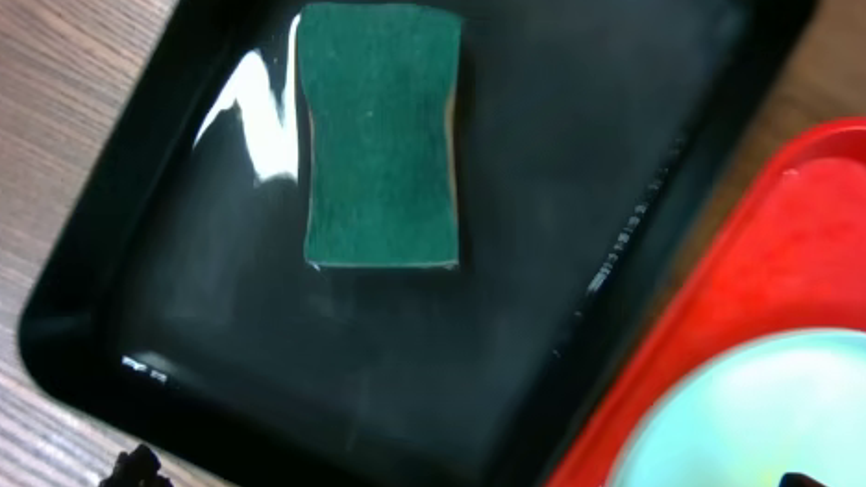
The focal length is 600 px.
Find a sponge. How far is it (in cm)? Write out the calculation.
Location: (378, 50)
Opposite edges: (378, 4), (378, 265)
Span in the image = 265 − 4 = 261 px
Actual span ≈ 8.9 cm
Distance from the camera = focal length × actual span / span in the image = 600 × 8.9 / 261 = 20.5 cm
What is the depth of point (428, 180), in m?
0.212
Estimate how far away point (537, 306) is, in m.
0.252
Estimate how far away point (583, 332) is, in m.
0.254
